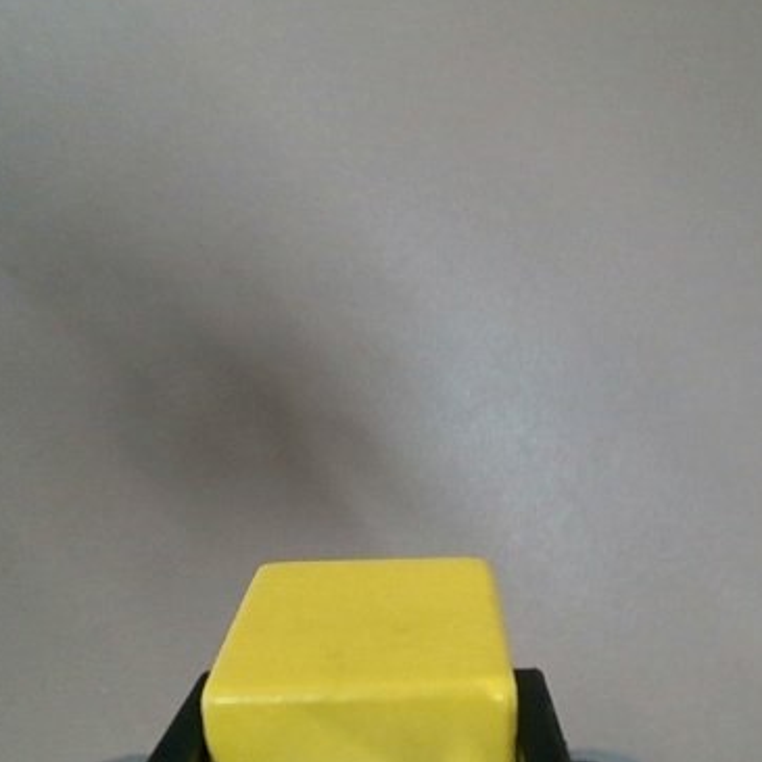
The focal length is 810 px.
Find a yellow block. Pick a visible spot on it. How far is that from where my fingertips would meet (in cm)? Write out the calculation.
Where the fingertips would meet: pixel (371, 708), depth: about 16.4 cm
Yellow block: pixel (358, 715), depth: about 12.7 cm
Forward = object depth - fingertip depth = 12.7 - 16.4 = -3.7 cm
Right of the fingertips: about 0.0 cm
Down from the fingertips: about -1.2 cm
Total distance = sqrt(forward^2 + right^2 + down^2) = sqrt((-3.7)^2 + 0.0^2 + (-1.2)^2) = 3.9 cm
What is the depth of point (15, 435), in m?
0.306
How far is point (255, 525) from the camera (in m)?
0.316
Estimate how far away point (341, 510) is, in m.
0.318
